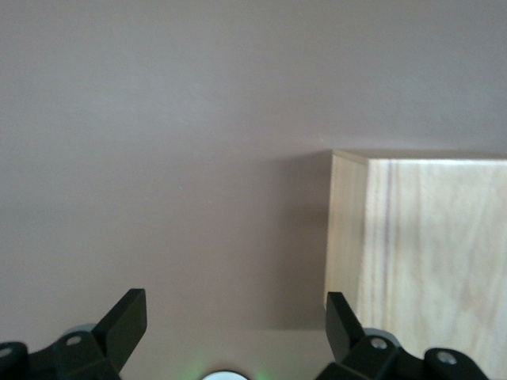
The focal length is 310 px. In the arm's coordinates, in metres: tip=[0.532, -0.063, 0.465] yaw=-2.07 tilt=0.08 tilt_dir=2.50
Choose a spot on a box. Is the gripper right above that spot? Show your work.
Box: at (428, 254)
Going straight down, the gripper lands at: (253, 185)
Offset right in the image ≈ 0.251 m
Offset up in the image ≈ -0.073 m
Image right, in the arm's axes = (cos(yaw), sin(yaw)) = (cos(-2.07), sin(-2.07)) = (-0.479, -0.878)
Image up, in the arm's axes = (-sin(yaw), cos(yaw)) = (0.878, -0.479)
Move = offset right × image right + offset up × image up = 0.251 × (-0.479, -0.878) + (-0.073) × (0.878, -0.479) = (-0.184, -0.185) m
Target = tip + move = (0.532, -0.063) + (-0.184, -0.185) = (0.348, -0.248) m
Length of the move = √((-0.184)² + (-0.185)²) = 0.261 m
Lined up (within 0.02 m)? 0.261 ≥ 0.02, so no
